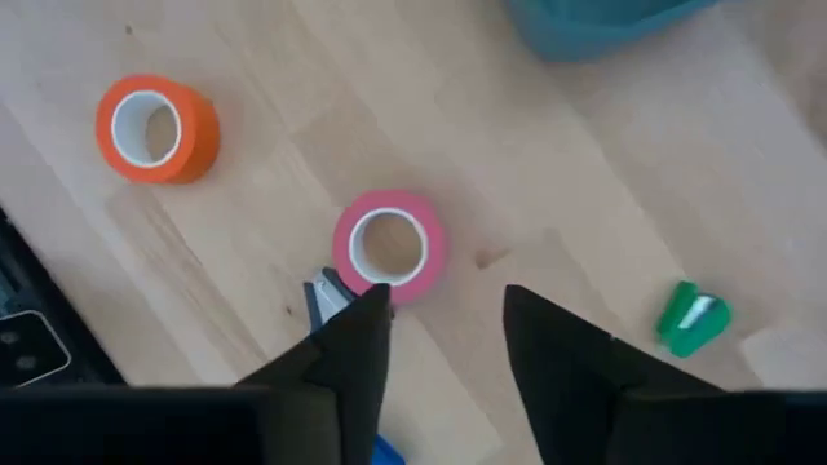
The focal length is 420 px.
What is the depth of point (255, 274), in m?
0.26
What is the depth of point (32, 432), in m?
0.03
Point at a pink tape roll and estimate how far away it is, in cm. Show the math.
Position in the image: (380, 202)
Opposite edges: (334, 246), (446, 246)
Size in the image = 446 − 334 = 112 px
Actual size ≈ 6.1 cm
Depth = focal length × actual size / size in the image = 420 × 6.1 / 112 = 22.9 cm
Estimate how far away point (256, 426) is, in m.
0.03
